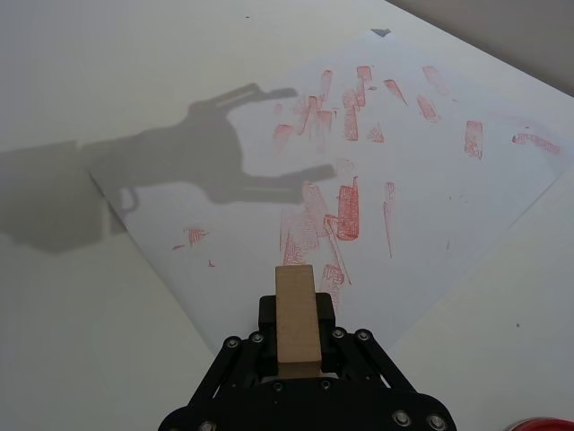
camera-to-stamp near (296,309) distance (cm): 15.0
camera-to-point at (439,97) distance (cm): 29.3
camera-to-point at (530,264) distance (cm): 21.4
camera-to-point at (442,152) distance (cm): 26.1
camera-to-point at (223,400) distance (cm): 10.6
